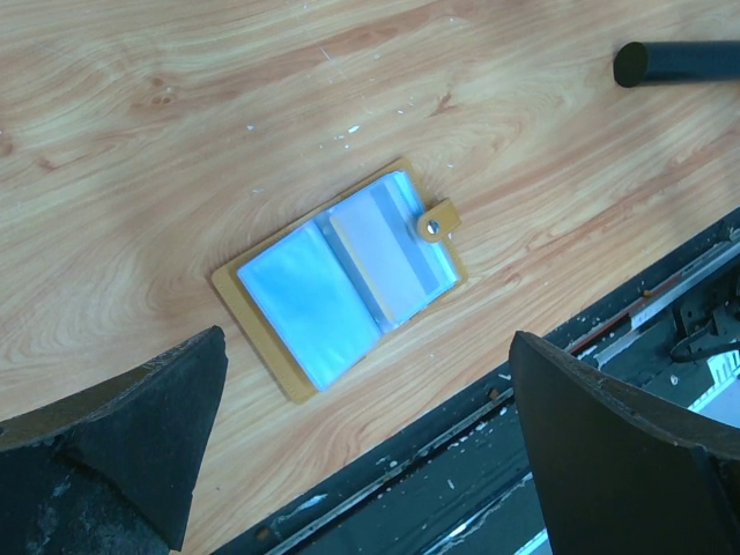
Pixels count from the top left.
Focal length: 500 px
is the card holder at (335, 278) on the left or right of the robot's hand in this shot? Left.
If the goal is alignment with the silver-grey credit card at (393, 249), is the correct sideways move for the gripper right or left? Right.
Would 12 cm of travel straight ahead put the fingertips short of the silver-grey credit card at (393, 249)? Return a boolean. True
